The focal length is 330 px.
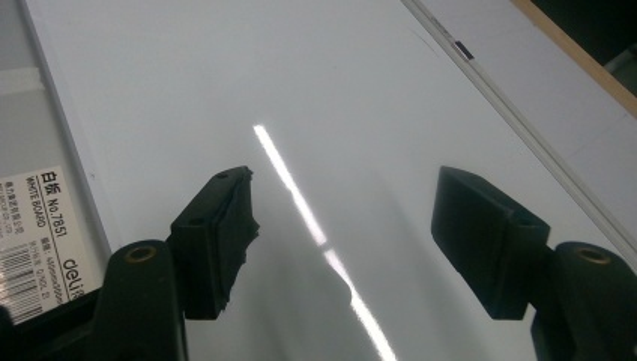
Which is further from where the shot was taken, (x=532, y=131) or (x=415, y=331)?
(x=532, y=131)

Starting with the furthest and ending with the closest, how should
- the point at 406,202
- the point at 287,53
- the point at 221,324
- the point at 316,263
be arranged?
the point at 287,53 > the point at 406,202 > the point at 316,263 > the point at 221,324

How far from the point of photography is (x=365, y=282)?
0.449 ft

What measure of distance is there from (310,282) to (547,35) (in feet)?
1.29

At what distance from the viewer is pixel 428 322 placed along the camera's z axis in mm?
136

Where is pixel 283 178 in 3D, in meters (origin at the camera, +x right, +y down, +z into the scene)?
(-0.016, -0.001, 0.150)

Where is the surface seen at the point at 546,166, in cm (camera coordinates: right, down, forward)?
(14.7, -0.9, 20.9)

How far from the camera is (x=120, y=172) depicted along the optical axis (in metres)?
0.13

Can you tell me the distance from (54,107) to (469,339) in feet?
0.64

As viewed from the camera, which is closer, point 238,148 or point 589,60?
point 238,148

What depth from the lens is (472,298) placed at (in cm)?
14.8

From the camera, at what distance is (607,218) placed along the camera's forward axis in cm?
19.9

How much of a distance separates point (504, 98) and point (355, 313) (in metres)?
0.19

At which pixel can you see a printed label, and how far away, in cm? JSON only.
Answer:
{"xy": [47, 232], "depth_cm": 10.3}

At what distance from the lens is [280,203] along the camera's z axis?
143 millimetres

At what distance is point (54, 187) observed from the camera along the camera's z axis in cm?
11.0

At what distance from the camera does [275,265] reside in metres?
0.13

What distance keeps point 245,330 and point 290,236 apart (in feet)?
0.13
